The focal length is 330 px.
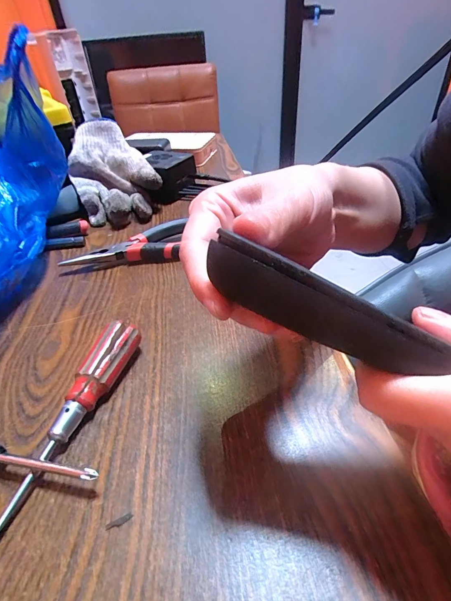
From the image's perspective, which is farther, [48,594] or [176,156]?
[176,156]

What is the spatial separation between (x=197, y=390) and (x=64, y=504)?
0.300 feet

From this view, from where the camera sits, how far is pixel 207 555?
0.144m

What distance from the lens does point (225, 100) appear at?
1.518 meters

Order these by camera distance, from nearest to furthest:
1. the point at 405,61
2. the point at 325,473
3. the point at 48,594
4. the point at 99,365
the point at 48,594 → the point at 325,473 → the point at 99,365 → the point at 405,61

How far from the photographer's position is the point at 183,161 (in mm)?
464

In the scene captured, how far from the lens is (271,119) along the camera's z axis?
173.0cm

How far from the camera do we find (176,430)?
0.193m

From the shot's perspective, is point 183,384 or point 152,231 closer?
point 183,384

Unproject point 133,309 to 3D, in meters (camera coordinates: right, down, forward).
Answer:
(-0.080, 0.008, 0.284)

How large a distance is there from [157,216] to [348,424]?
13.54 inches

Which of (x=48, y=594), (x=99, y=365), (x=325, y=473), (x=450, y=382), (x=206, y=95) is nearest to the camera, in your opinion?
(x=450, y=382)

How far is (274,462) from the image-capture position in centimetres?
17.5

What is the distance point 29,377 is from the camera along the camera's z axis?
0.230 metres

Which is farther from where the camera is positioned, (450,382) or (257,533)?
(257,533)

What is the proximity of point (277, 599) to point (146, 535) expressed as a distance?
6.2cm

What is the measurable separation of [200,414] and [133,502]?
0.057 m

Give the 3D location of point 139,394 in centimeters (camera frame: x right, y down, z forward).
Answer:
(-5.6, 6.2, 21.4)

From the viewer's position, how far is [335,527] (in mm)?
149

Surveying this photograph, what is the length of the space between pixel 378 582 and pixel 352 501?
30mm

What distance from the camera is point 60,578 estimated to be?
14.1 cm

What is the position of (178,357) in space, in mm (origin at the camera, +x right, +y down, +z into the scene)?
(-35, 42, 238)
